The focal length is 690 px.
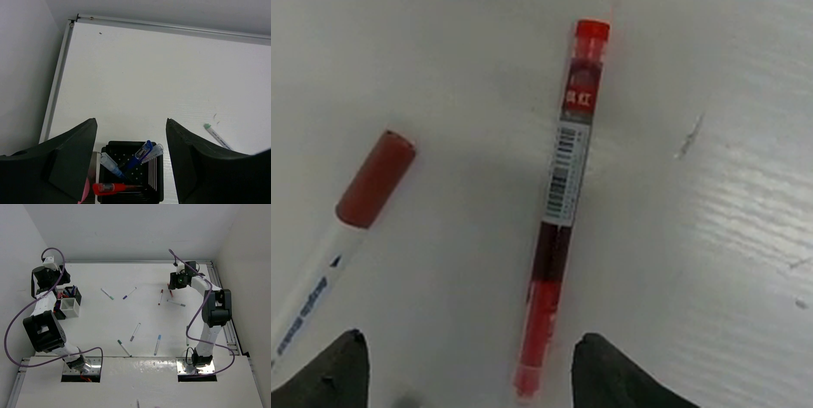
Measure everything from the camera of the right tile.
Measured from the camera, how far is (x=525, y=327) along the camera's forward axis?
0.21 metres

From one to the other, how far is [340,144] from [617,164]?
3.43 inches

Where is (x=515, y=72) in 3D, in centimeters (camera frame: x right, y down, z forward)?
(-0.8, -3.9, 20.5)

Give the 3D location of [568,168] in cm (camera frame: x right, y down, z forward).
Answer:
(0.7, -1.0, 20.2)

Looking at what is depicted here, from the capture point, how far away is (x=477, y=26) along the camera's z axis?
0.673ft

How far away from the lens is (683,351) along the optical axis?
0.680ft

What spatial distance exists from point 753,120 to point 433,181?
9.5cm

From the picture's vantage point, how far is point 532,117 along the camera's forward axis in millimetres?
206

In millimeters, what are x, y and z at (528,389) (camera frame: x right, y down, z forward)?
(-4, 58, 213)

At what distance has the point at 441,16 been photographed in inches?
8.12

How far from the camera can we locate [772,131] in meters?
0.20

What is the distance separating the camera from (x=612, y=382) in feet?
0.36

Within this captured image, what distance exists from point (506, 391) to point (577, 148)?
0.08 metres

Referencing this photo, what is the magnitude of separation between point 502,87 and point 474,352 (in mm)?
83

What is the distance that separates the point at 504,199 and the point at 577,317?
43 mm

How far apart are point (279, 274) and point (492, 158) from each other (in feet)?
0.27

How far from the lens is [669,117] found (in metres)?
0.20

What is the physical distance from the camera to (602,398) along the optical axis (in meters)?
0.11
